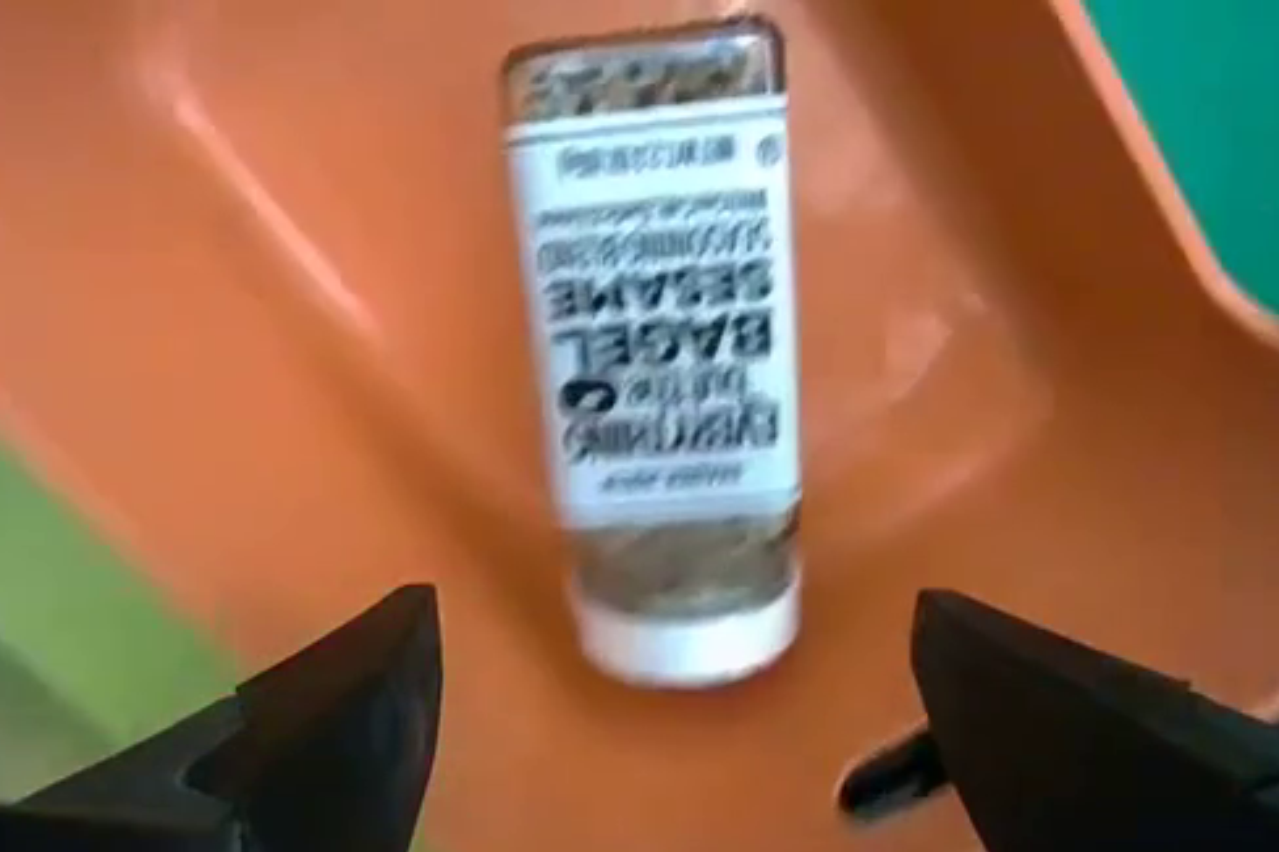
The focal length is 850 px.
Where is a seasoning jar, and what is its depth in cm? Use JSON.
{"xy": [656, 368], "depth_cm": 13.5}
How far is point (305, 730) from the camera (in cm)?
6.9
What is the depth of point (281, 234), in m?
0.168
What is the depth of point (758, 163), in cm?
12.3
